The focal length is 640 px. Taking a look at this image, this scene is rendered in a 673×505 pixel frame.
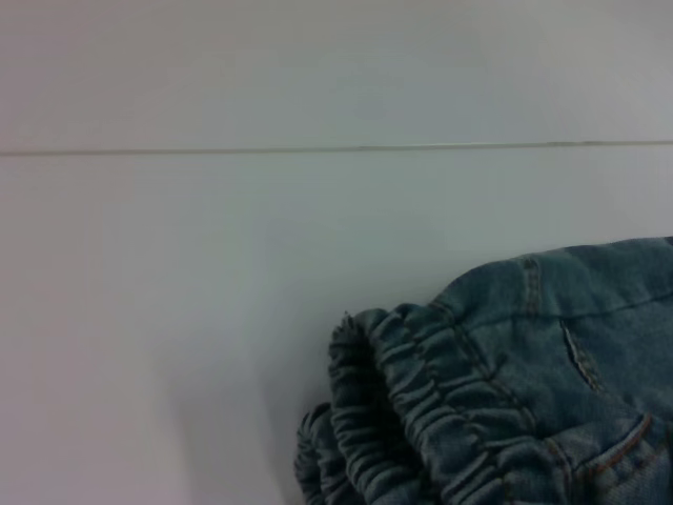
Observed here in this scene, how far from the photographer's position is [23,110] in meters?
0.327

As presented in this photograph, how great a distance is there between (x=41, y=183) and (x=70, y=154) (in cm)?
2.5

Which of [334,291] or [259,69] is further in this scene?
[259,69]

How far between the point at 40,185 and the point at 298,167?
4.98 inches

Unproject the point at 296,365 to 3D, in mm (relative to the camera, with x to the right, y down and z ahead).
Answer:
(-13, 44, 255)

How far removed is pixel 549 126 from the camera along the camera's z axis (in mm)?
446

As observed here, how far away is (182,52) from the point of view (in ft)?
1.320

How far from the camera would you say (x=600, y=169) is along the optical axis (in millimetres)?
423

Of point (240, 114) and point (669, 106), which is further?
point (669, 106)

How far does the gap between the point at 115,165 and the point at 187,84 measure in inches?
3.43

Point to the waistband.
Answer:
(421,400)

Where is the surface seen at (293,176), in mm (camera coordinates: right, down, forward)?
(-19, -42, 340)

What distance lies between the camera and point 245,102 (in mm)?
379

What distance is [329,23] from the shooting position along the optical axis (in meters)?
0.480

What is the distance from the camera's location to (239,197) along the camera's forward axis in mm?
317

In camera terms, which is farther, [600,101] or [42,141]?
[600,101]

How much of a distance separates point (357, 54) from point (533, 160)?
145 mm

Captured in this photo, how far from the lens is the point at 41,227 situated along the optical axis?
278 mm
